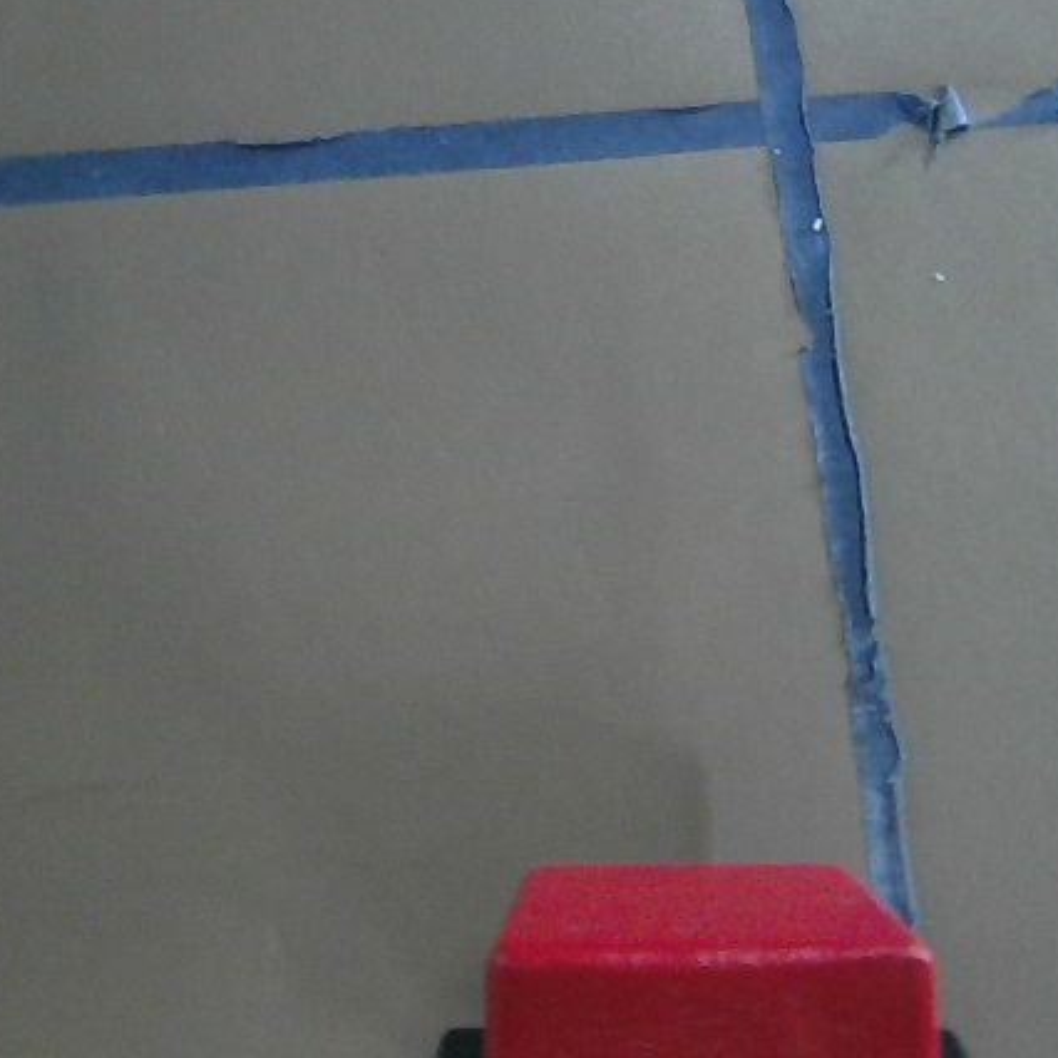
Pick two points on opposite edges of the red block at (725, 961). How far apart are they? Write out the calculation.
True size ≈ 5.0 cm
Opposite edges: (492, 961), (932, 961)
Apparent size = 932 - 492 = 440 px
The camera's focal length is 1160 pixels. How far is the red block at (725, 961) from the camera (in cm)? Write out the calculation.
Depth = focal length × true size / apparent size = 1160 × 5.0 / 440 = 13.2 cm
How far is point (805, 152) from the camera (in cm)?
23.7
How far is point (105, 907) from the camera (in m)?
0.20
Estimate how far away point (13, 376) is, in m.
0.21
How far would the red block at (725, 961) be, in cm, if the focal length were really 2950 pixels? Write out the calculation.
Depth = focal length × true size / apparent size = 2950 × 5.0 / 440 = 33.5 cm
